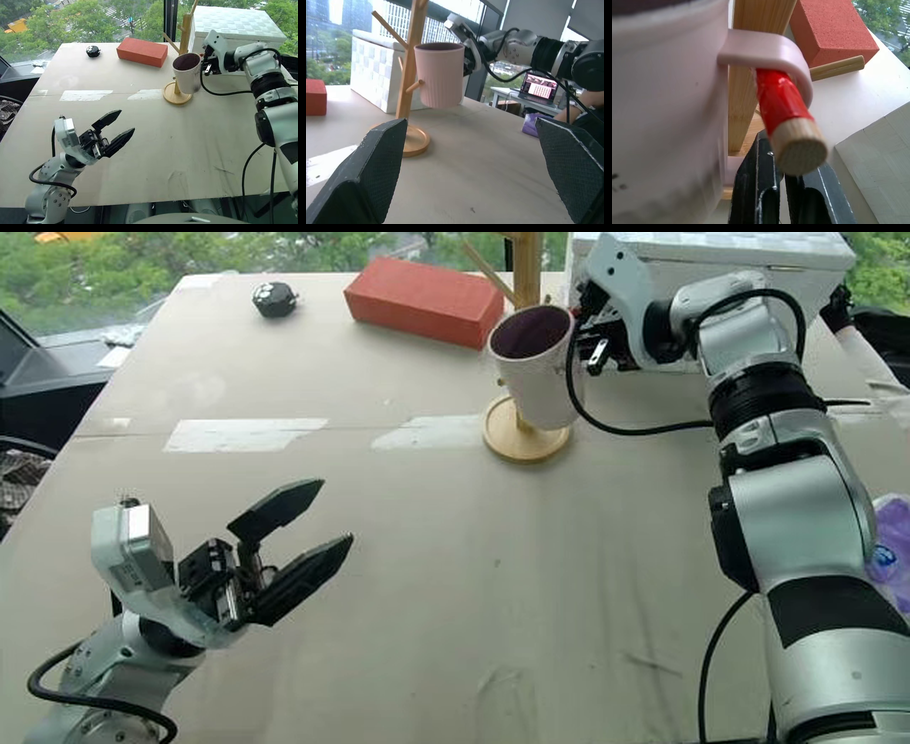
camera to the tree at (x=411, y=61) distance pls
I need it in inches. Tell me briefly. Somewhere near 12.5 inches.
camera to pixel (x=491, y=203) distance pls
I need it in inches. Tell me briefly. Somewhere near 10.9 inches.
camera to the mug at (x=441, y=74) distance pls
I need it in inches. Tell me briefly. Somewhere near 11.7 inches.
